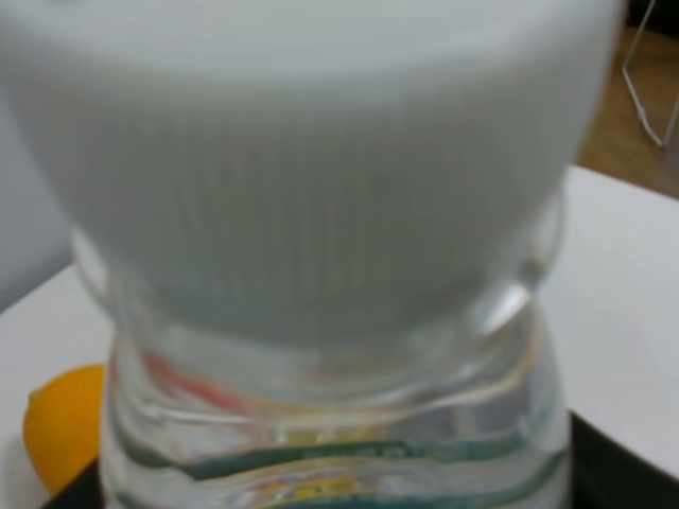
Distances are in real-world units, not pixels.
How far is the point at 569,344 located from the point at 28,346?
0.925ft

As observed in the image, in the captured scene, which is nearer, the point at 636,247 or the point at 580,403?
the point at 580,403

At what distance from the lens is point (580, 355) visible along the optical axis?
336 millimetres

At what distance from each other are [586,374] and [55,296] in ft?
0.944

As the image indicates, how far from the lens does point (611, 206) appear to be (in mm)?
431

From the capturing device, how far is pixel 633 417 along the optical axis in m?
0.309

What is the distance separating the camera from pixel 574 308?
0.362m

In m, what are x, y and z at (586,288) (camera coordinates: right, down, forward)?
(0.142, 0.022, 0.373)

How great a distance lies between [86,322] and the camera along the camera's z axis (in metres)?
0.352

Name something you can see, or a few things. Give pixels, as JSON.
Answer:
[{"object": "white cap", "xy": [309, 159]}, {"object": "mango", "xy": [62, 423]}]

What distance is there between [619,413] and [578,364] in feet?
0.102

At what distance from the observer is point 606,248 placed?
0.400 meters

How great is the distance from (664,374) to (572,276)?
0.075m

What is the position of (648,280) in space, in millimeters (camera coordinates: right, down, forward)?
(181, 18, 379)

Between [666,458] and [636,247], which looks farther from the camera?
[636,247]

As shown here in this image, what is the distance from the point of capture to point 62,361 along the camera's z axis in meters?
0.329

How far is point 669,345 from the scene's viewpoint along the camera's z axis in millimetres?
343
